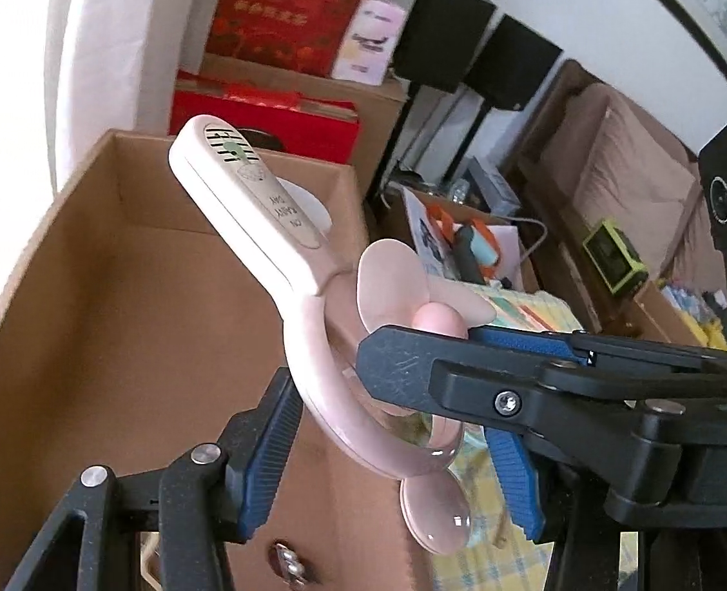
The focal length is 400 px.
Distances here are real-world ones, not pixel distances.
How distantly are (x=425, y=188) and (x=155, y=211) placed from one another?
0.801 meters

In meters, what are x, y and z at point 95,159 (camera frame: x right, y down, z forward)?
(-0.222, -0.107, 0.259)

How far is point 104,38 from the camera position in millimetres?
209

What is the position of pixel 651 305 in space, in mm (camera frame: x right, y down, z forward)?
(877, 41, 984)

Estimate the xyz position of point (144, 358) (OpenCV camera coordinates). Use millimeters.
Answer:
(-177, 52, 284)

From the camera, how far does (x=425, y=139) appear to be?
1.107 meters

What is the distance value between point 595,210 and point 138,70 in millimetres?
1042

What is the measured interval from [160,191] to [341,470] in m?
0.296

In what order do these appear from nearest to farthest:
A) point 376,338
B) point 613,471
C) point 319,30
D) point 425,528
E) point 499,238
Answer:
point 613,471
point 376,338
point 425,528
point 319,30
point 499,238

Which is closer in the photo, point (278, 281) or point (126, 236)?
point (278, 281)

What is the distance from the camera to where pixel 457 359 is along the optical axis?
87mm

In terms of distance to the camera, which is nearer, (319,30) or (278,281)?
(278,281)

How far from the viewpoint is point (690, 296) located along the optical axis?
1.001 meters

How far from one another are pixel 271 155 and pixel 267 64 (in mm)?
341

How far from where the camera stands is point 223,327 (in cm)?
33.1

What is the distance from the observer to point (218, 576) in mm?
49

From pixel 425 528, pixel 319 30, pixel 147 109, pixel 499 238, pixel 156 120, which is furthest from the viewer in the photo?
pixel 499 238

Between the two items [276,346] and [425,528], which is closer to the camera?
[425,528]

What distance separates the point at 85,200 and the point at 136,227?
0.108 metres

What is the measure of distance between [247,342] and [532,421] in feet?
0.962

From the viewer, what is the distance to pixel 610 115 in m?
0.850

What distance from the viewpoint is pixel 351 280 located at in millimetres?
112

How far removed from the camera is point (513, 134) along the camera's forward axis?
111.9 cm
